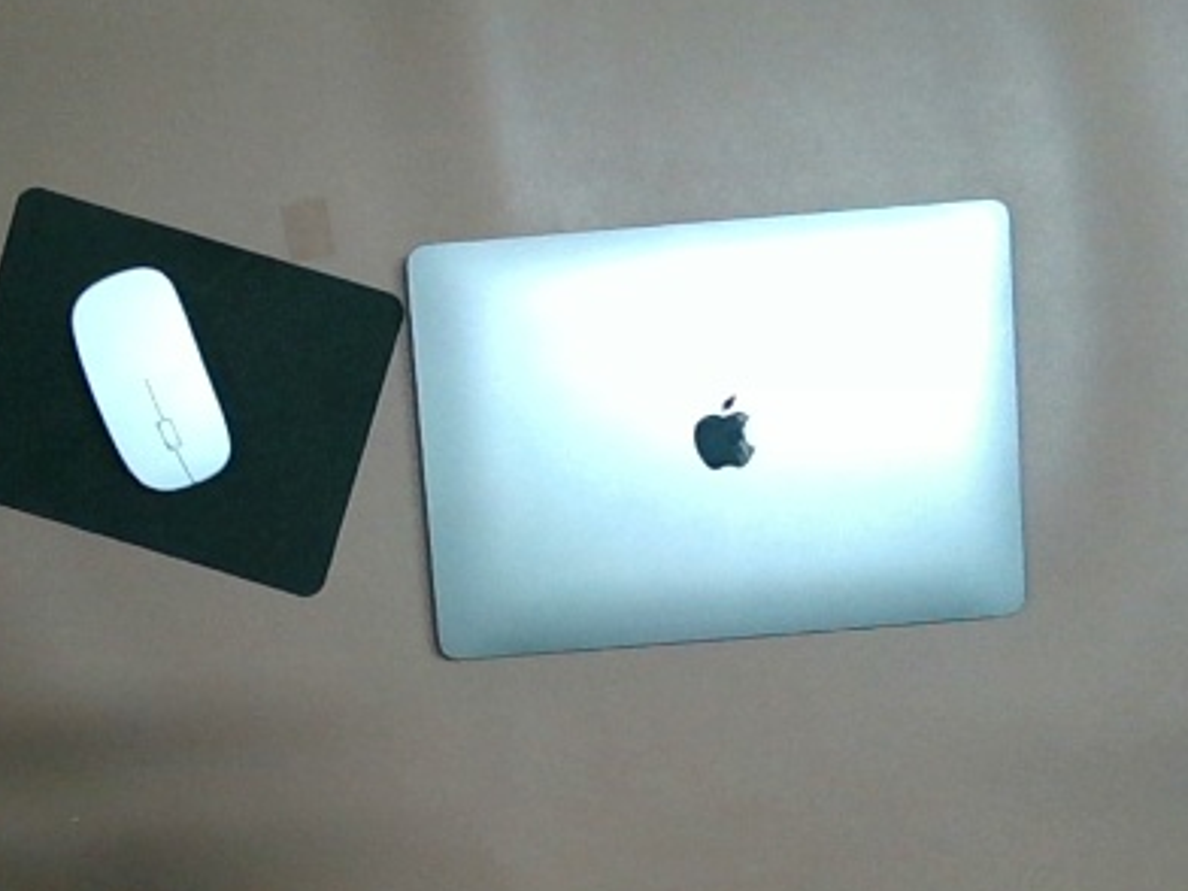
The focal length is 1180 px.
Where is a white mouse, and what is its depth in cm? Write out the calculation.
Location: (134, 340)
Edges: (109, 276), (188, 486)
Size in pixels = √((188 − 109)² + (486 − 276)²) = 224 px
True size ≈ 11.2 cm
Depth = focal length × true size / size in pixels = 1180 × 11.2 / 224 = 59.0 cm
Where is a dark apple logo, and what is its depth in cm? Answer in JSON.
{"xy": [722, 440], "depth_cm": 59.8}
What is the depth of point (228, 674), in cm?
61.9
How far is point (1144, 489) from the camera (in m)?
0.602
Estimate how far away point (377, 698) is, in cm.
61.9
